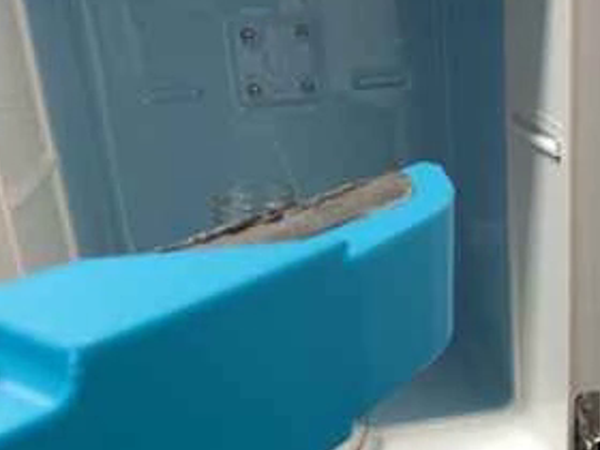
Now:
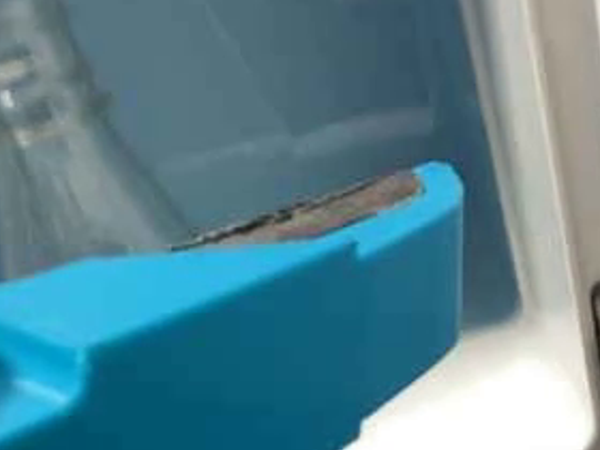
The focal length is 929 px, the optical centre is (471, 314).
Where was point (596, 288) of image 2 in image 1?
[578, 396]
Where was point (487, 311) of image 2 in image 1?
[490, 399]
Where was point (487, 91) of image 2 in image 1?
[516, 267]
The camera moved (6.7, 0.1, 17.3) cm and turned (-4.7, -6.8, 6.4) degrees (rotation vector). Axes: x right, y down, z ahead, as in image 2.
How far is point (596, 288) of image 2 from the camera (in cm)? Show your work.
Same point in image 1: (578, 396)
Lens distortion: small
With the camera's turn undone = (578, 396) rotated by (4.7, 6.8, -6.4) degrees = (696, 302)
Shift in x = 696 − 596 = 100 px
Pixels from centre = 696 − 471 = 225 px
Depth = (focal length × move right − pixels from centre × move ahead) ÷ shift = (929 × 6.7 − 225 × 17.3) ÷ 100 = (6224.3 − 3892.5) ÷ 100 = 2331.8 ÷ 100 = 23.3 cm
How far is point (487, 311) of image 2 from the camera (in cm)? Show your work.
Same point in image 1: (490, 399)
Lens distortion: small
With the camera's turn undone = (490, 399) rotated by (4.7, 6.8, -6.4) degrees = (606, 314)
Shift in x = 606 − 487 = 119 px
Pixels from centre = 606 − 471 = 135 px
Depth = (focal length × move right − pixels from centre × move ahead) ÷ shift = (929 × 6.7 − 135 × 17.3) ÷ 119 = (6224.3 − 2335.5) ÷ 119 = 3888.8 ÷ 119 = 32.7 cm
